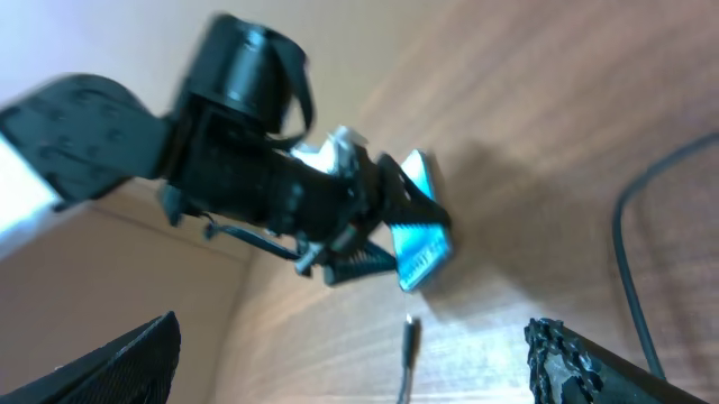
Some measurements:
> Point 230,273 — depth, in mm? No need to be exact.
1009 mm.
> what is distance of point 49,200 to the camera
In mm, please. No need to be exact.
190 mm.
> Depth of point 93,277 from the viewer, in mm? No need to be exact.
844 mm.
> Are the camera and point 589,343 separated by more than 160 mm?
No.
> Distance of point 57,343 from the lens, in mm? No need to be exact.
756 mm.
